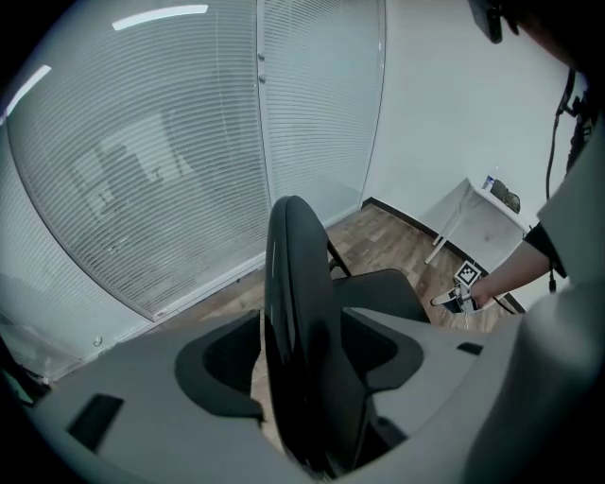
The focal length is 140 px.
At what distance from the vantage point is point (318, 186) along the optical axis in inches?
40.01

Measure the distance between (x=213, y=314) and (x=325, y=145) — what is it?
133.8 centimetres

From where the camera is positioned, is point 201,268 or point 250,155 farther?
point 201,268

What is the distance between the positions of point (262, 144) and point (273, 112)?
0.164m

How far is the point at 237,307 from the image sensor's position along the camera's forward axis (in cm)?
82.8

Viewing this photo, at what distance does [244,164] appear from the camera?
61.7cm

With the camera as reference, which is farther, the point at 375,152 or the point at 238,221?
the point at 375,152

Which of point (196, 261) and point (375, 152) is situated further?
point (375, 152)

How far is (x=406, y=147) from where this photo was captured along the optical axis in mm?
1071

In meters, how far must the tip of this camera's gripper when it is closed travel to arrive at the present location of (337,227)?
1.360

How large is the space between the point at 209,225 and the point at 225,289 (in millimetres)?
492

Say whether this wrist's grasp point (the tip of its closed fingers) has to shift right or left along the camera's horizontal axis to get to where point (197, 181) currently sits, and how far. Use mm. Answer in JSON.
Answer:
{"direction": "left", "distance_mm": 488}

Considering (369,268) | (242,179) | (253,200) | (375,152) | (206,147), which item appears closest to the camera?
(206,147)

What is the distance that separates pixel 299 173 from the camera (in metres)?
0.839

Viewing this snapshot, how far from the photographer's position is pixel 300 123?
639mm

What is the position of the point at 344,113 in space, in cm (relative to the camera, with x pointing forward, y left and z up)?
(75.8, -27.8, 88.5)

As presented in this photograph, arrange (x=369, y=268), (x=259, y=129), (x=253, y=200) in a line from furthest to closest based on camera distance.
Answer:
1. (x=369, y=268)
2. (x=253, y=200)
3. (x=259, y=129)

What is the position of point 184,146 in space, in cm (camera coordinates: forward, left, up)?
(41.2, 48.5, 39.1)

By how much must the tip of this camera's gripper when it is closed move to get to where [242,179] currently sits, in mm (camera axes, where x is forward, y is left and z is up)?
(545, 320, 377)

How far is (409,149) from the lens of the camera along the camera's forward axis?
105.6 cm

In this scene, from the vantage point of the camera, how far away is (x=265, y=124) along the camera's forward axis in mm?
537

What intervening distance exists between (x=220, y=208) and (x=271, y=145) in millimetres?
418

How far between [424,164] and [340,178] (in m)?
0.896

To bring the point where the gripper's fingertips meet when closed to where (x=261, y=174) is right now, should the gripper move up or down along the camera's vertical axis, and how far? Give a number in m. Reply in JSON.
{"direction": "up", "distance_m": 0.419}

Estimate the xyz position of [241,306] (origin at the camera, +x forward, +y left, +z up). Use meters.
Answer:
(0.836, 0.405, -0.416)

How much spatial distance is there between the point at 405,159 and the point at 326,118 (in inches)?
39.14

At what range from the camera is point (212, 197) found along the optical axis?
607mm
